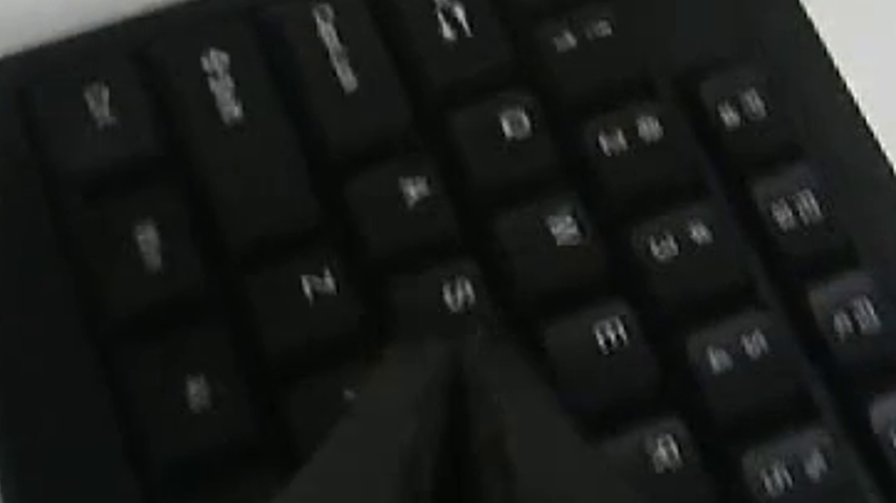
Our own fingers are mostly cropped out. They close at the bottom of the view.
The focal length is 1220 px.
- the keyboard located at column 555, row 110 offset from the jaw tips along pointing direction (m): 0.083
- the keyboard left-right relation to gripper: right
